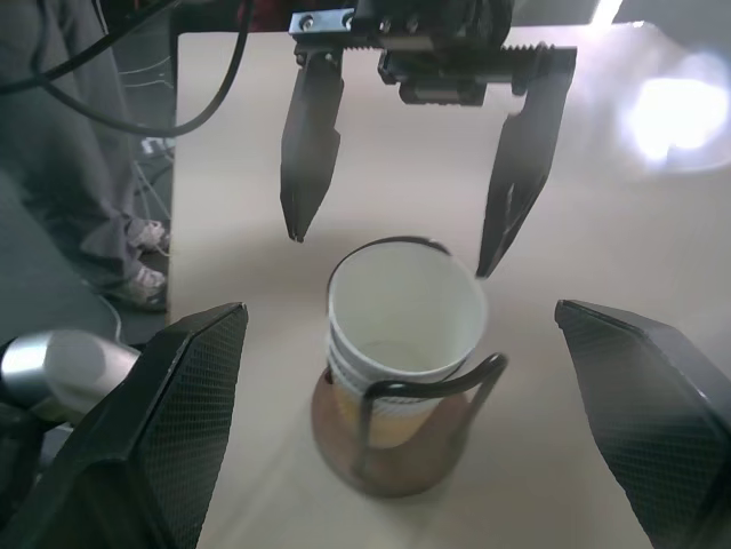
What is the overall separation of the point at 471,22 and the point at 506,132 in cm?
3.7

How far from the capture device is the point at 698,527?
6.3cm

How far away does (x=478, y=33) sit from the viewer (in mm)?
150

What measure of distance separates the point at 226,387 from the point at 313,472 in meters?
0.206

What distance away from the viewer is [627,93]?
1.982 ft

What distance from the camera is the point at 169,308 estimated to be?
0.335 m

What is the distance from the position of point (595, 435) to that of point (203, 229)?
14.11 inches

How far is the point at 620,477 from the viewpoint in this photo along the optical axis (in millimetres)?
77

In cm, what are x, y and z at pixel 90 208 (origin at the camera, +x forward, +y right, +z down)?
(94.5, -56.8, -13.8)

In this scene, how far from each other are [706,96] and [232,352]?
771 mm

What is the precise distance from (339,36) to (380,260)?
0.342ft

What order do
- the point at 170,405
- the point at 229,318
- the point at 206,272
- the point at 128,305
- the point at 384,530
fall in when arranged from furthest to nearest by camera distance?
the point at 128,305 > the point at 206,272 > the point at 384,530 > the point at 229,318 > the point at 170,405

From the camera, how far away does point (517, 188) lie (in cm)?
14.6

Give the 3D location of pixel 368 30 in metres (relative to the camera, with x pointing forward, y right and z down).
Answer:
(0.159, 0.003, -0.087)

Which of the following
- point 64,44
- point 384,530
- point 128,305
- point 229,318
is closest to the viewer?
point 229,318

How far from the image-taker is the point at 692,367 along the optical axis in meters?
0.067

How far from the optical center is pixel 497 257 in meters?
0.149

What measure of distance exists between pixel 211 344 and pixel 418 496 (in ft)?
0.745

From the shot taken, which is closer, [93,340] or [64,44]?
[93,340]

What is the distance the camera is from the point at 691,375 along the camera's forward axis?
66 millimetres

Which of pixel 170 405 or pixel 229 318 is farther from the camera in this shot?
pixel 229 318

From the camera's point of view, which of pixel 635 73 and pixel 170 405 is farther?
pixel 635 73

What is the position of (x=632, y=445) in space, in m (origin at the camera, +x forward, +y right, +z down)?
(0.074, 0.045, 0.028)
